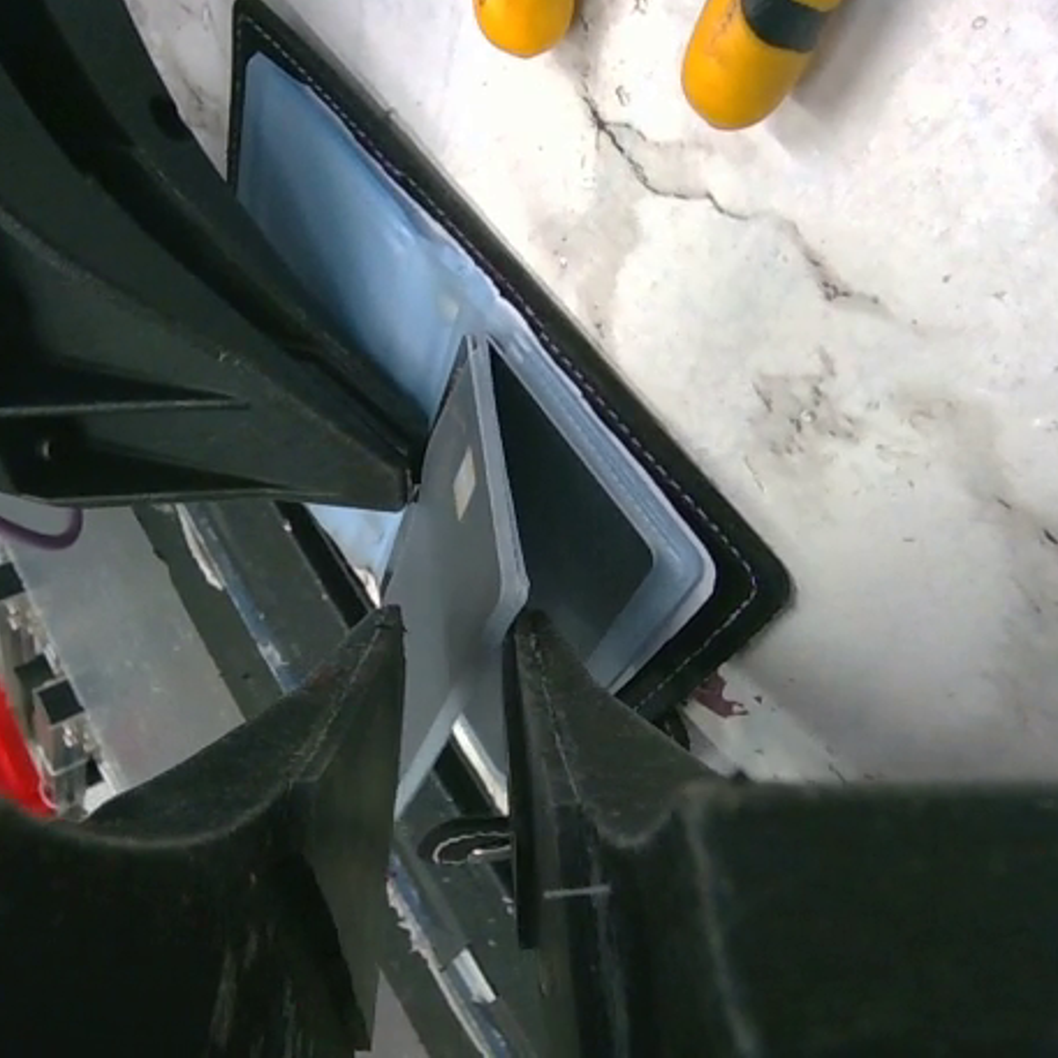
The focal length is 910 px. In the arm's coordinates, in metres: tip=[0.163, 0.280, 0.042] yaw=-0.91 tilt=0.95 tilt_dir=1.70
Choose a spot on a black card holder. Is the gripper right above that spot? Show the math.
Black card holder: at (751, 593)
Where the gripper would land: (471, 621)
Gap right in the picture: about 0.036 m
Gap up in the picture: about 0.012 m
Picture right, in the arm's axes = (cos(yaw), sin(yaw)) = (cos(-0.91), sin(-0.91)) = (0.614, -0.790)
Picture up, in the arm's axes = (-sin(yaw), cos(yaw)) = (0.790, 0.614)
Move = gap right * picture right + gap up * picture up = 0.036 * (0.614, -0.790) + 0.012 * (0.790, 0.614) = (0.032, -0.021) m
Goal = tip + move = (0.163, 0.280) + (0.032, -0.021) = (0.195, 0.259) m
Distance to move = sqrt(0.032^2 + (-0.021)^2) = 0.038 m
Lined up (within 0.02 m)? 0.038 >= 0.02, so no
